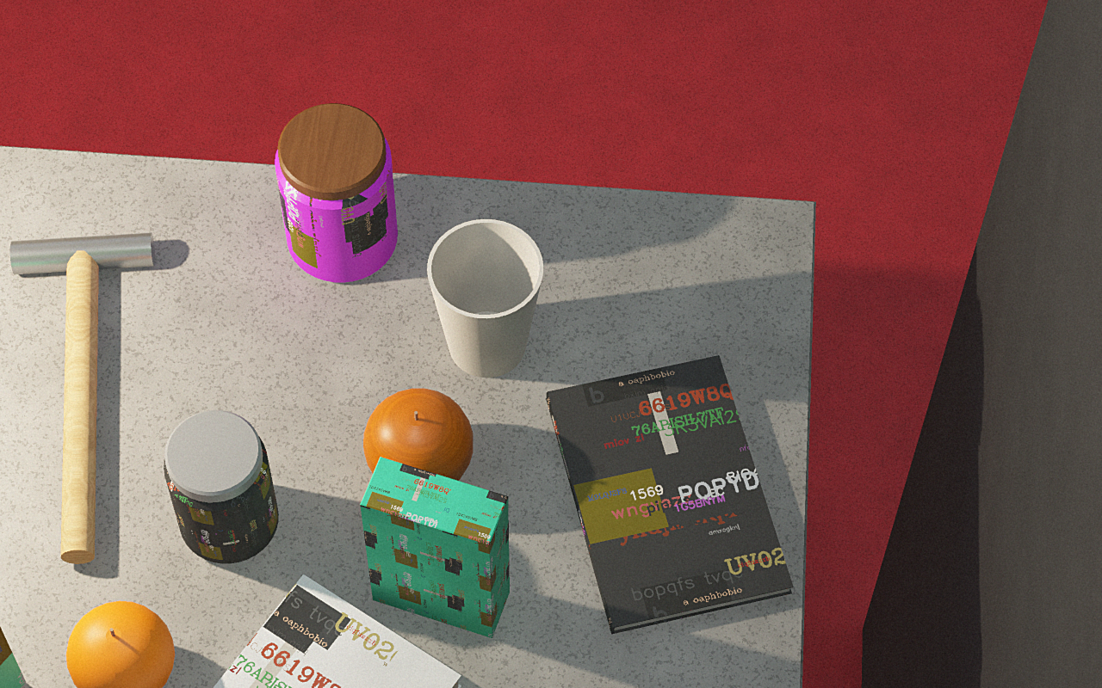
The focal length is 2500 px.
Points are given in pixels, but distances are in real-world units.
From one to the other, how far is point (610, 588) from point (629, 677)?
6.7 cm

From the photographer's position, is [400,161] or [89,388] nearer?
[89,388]

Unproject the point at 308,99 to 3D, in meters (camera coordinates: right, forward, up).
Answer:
(-0.304, 3.134, 0.307)

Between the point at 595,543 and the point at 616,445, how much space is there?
0.274ft

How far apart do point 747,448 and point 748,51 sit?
136.1 cm

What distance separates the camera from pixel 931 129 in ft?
10.233

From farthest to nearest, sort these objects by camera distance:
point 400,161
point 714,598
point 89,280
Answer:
point 400,161 > point 89,280 > point 714,598

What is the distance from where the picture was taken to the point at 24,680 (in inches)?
71.13

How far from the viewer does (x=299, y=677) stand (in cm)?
179.2

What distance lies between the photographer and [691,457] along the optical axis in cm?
189.2

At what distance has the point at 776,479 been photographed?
1897 millimetres

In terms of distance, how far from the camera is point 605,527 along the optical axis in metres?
1.863

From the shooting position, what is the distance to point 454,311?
1838mm

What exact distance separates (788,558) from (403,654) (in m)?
0.298

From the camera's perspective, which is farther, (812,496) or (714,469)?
(812,496)

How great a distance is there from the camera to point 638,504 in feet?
6.143

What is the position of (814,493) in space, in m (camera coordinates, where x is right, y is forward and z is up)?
(0.302, 2.867, -0.171)
